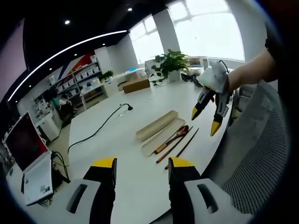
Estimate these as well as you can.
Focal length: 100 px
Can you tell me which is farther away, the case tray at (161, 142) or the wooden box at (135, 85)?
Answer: the wooden box
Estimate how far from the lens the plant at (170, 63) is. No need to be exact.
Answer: 951 mm
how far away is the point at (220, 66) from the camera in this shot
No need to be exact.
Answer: 175 mm
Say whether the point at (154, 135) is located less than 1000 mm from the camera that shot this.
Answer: yes
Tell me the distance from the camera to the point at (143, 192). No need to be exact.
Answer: 224 mm
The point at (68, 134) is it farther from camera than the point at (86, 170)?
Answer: yes
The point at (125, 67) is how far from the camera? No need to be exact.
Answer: 4839 mm
